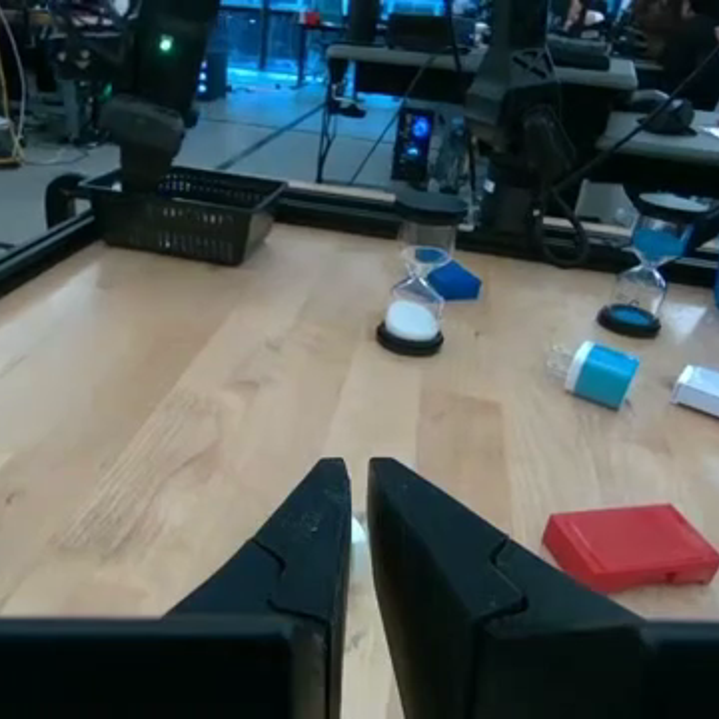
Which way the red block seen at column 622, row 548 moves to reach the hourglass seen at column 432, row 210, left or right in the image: left.
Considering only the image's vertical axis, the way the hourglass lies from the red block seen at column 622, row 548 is up.
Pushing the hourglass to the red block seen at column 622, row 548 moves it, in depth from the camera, closer
